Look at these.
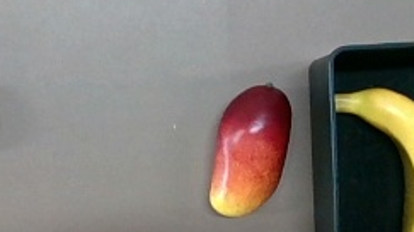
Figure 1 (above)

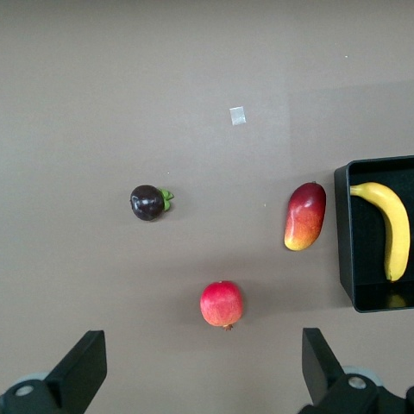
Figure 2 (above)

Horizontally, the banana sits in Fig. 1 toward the right.
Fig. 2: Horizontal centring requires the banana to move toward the left.
